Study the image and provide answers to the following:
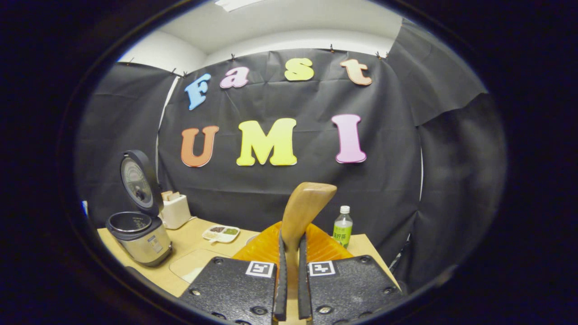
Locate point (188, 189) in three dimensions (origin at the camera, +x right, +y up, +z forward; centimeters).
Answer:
(-67.1, -17.7, 78.9)

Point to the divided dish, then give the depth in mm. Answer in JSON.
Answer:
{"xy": [221, 233], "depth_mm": 546}

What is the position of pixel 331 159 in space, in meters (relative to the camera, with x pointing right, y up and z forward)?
(0.224, 0.042, 0.740)

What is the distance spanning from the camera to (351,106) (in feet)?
2.42

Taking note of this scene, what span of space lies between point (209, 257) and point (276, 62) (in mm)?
1380

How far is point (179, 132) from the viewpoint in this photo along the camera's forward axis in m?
0.82

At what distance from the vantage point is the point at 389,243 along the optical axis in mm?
606

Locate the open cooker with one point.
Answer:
(140, 239)

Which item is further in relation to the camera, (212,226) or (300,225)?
(212,226)

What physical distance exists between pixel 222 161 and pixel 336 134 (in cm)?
68.1

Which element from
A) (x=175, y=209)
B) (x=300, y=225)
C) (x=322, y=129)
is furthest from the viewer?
(x=322, y=129)

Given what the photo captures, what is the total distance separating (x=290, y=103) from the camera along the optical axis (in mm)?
821

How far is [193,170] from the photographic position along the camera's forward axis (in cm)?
80.2

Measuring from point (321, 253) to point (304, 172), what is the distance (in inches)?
27.08

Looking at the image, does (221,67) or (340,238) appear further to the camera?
(221,67)

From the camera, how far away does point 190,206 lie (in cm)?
77.7

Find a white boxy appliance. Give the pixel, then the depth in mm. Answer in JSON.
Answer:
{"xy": [175, 210], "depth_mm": 518}

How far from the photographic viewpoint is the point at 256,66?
0.84 m

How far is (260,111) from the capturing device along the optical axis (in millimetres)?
837

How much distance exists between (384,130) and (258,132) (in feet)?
2.45
